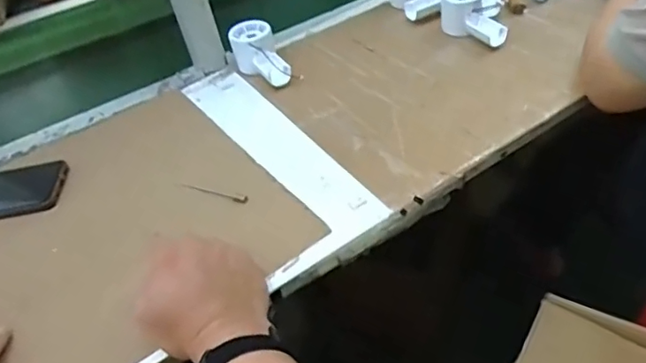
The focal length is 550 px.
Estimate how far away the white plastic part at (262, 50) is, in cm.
77.8
